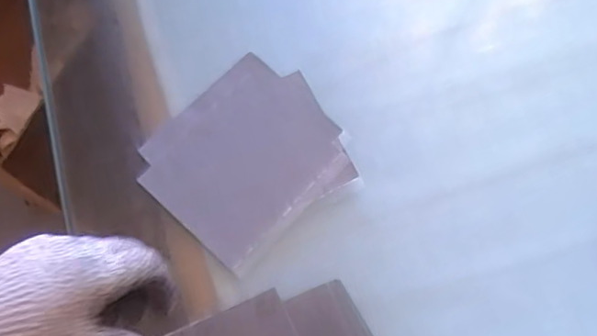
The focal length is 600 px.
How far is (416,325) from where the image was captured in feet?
1.395

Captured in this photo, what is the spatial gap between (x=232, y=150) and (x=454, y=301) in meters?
0.200

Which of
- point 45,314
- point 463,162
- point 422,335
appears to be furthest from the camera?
point 463,162

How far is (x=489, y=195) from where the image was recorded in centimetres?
45.8

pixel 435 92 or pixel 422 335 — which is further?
pixel 435 92

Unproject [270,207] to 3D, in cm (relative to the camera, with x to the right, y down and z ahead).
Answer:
(-2.1, 2.9, 44.2)

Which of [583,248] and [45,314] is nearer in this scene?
[45,314]

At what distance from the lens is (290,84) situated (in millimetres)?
484

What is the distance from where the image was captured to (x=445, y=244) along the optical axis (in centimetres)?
44.4

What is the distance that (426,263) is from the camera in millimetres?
439

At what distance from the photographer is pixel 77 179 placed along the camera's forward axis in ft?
1.506

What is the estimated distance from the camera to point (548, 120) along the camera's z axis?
18.70 inches

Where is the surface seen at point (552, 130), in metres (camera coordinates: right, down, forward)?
(0.201, -0.029, 0.471)

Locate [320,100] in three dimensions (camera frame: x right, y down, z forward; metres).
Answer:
(0.017, -0.054, 0.475)

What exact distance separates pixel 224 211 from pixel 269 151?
59mm

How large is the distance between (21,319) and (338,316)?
7.81 inches

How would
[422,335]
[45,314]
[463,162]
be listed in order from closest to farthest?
[45,314] → [422,335] → [463,162]

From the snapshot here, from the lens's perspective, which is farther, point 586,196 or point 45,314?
point 586,196

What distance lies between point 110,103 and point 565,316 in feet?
1.255

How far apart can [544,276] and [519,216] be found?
4.7 cm

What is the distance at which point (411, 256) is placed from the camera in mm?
440

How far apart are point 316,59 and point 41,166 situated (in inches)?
19.84

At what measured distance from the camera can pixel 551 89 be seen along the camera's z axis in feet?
1.588
